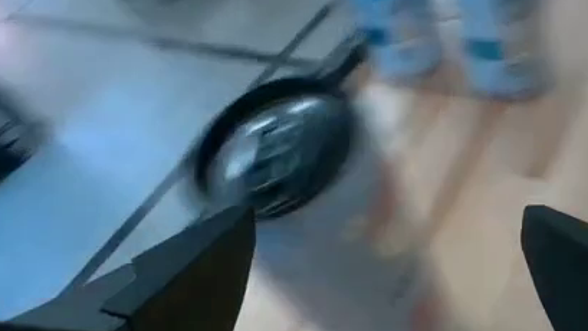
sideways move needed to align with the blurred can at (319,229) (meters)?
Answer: 0.018 m to the left
